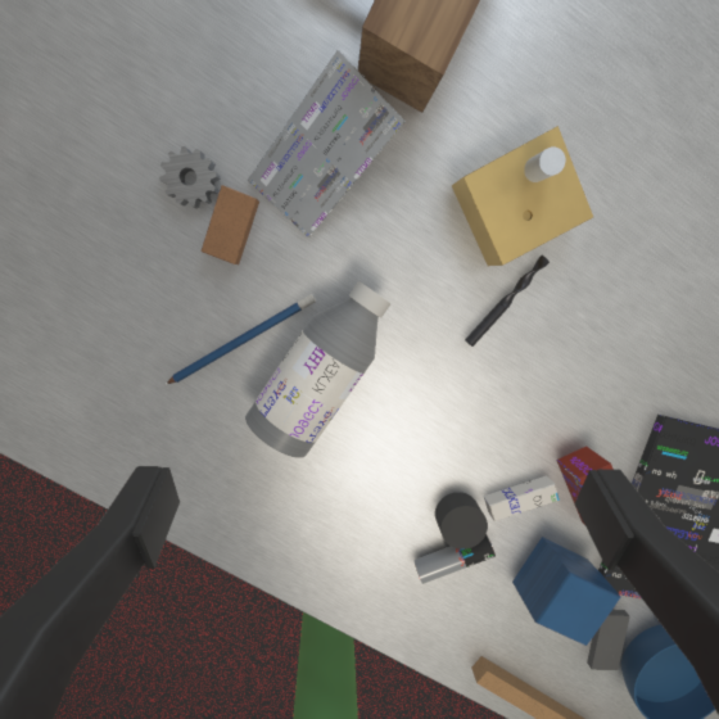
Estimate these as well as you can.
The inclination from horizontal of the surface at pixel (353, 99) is 21°.
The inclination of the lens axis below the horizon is 78°.
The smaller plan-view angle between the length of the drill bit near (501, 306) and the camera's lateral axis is 49°.
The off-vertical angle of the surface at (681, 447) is 90°.
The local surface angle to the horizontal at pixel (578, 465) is 90°.
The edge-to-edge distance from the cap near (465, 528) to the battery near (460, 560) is 0.4 cm.
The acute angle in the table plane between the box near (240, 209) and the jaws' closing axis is 70°.
